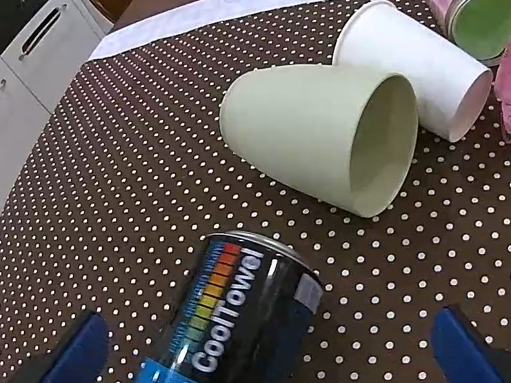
[request] Suppose the wrist-camera picture is spun 180 degrees. Of the white cup @ (380, 37) or the pale green cup @ (330, 131), which ends up closer to the image's top?
[reply] the pale green cup
[request] If this photo were flipped upside down, would the pale green cup @ (330, 131) appear above the white cup @ (380, 37)?
[reply] yes
